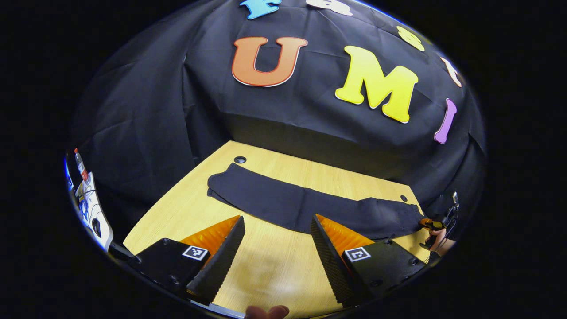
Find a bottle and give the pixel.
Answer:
(80, 163)

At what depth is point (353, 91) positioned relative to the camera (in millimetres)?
428

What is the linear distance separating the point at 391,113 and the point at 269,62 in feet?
1.794

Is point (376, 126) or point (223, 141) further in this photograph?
point (223, 141)

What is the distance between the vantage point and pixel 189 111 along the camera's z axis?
0.599 m

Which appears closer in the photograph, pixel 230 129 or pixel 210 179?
pixel 210 179

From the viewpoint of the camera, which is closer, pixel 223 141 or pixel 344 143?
pixel 344 143

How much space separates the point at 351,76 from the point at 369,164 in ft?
1.516

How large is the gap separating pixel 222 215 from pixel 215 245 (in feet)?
1.022

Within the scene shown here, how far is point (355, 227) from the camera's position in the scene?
379 mm

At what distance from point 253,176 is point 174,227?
344mm

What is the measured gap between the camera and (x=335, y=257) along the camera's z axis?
2.83 inches

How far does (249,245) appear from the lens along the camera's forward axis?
0.295 m

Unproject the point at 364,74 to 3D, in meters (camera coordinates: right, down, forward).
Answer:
(0.313, -0.385, 0.371)

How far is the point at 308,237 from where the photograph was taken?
34.1cm

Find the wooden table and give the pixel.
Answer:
(266, 270)

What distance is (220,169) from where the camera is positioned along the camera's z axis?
0.524m

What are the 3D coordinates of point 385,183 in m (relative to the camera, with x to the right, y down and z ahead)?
(0.586, 0.133, 0.644)

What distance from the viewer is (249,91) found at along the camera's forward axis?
505mm
